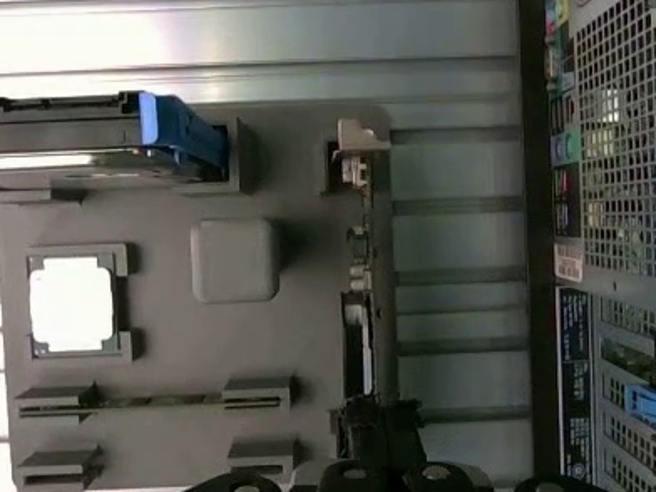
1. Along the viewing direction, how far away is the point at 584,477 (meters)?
0.358 m
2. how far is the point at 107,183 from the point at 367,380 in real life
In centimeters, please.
15.3 cm
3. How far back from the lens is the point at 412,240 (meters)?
0.371 m
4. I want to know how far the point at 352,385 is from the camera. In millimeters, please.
294 mm
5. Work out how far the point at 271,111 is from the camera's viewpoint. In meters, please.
0.364 m
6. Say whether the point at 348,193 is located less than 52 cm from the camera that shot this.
yes
